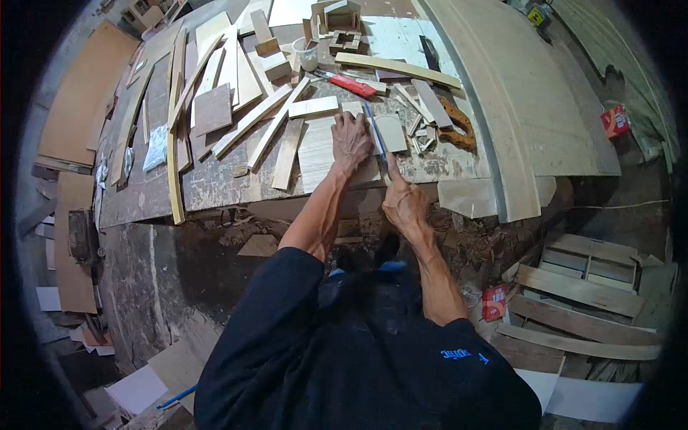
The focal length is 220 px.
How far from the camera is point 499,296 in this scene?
1.223m

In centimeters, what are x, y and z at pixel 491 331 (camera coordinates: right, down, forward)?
(112.3, 95.0, 130.8)

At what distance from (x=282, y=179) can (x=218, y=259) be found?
121.6 cm

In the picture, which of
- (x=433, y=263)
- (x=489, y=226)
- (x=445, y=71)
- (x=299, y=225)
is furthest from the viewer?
(x=489, y=226)

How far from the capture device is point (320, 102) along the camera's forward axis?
481 millimetres

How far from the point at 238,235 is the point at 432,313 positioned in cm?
131.5

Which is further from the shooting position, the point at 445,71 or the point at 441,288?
the point at 445,71

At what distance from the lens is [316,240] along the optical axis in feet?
1.027

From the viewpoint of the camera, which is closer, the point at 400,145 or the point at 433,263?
the point at 433,263

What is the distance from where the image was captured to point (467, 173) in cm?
51.5

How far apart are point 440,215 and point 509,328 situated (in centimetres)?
115.9

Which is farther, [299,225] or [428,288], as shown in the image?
[428,288]

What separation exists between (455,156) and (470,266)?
1.129 m

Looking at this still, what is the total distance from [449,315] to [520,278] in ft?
4.683

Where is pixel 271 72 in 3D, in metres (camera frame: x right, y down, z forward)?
(-0.228, -0.400, 0.501)

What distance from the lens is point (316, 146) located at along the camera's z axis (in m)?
0.482

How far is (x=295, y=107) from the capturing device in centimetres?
48.1

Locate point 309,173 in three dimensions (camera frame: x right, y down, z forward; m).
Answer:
(-0.094, -0.088, 0.478)

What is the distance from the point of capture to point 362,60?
1.704 ft

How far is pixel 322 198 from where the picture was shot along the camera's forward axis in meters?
0.350

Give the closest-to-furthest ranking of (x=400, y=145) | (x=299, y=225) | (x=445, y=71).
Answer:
1. (x=299, y=225)
2. (x=400, y=145)
3. (x=445, y=71)

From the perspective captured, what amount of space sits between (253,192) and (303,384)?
0.451 metres

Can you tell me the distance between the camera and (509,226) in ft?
4.409
